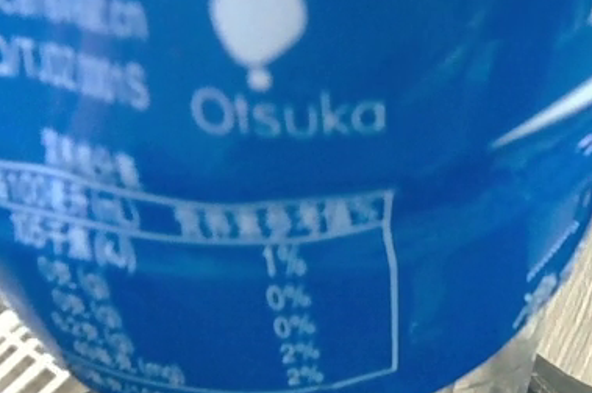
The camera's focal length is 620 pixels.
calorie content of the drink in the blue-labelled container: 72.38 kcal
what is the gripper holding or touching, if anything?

can't tell, no gripper is clearly visible

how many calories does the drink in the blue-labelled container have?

72.38 kcal

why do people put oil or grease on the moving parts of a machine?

it cuts down friction so the parts move smoothly and wear out more slowly.

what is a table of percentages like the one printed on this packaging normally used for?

it's normally used to tell people how much of each nutrient the product provides.

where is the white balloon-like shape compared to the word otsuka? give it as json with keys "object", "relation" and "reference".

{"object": "white balloon-like shape", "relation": "above", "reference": "word otsuka"}

